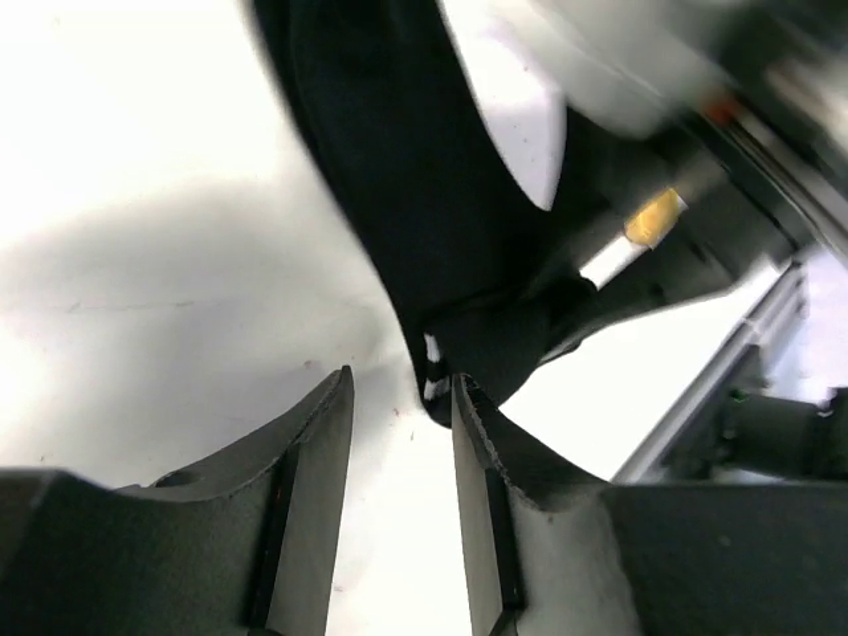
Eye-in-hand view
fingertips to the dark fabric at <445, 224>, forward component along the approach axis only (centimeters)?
7.3

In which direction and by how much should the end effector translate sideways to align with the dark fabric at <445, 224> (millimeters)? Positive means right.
+14

